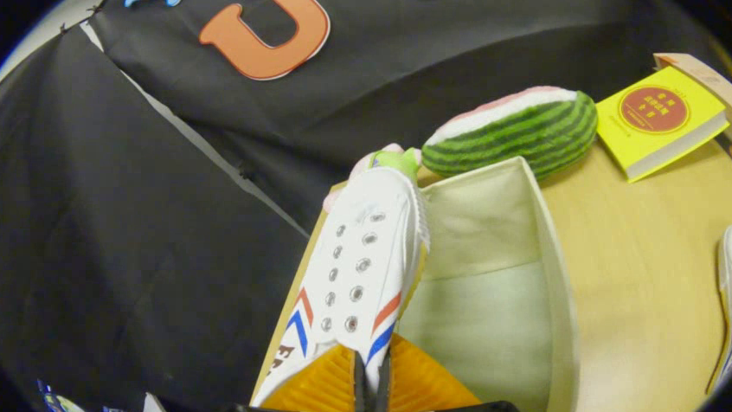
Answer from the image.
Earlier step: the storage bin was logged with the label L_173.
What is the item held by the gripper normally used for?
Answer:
It is worn on the foot for walking.
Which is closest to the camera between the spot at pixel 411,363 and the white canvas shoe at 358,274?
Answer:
the spot at pixel 411,363
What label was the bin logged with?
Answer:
The bin was logged with the label L_173.
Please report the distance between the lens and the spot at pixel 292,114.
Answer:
around 66.5 cm
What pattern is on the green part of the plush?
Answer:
Dark green stripes
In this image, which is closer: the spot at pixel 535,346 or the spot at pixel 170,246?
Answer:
the spot at pixel 535,346
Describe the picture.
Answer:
A gripper with orange fingers holds a white shoe beside an open, pale fabric bin on a wooden table, with a watermelon plush and a yellow book-like item behind it.
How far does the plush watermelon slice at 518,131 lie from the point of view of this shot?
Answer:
around 30.0 cm
